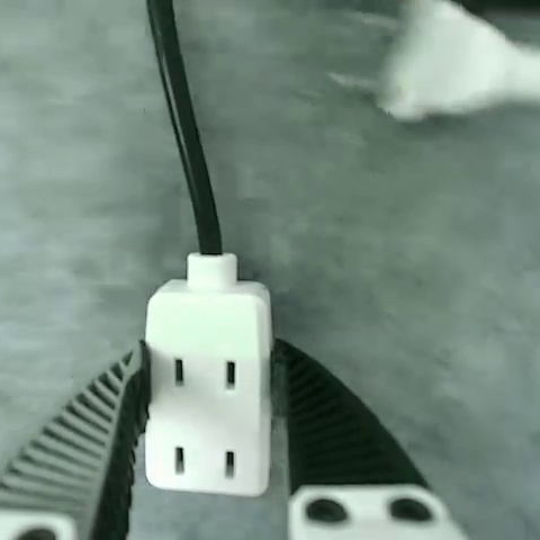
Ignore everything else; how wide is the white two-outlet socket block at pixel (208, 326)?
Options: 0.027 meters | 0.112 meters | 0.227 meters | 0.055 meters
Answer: 0.027 meters
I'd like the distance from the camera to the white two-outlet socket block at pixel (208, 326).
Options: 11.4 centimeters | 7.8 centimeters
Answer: 11.4 centimeters
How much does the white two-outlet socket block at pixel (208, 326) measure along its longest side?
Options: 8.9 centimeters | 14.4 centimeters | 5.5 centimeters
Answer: 5.5 centimeters
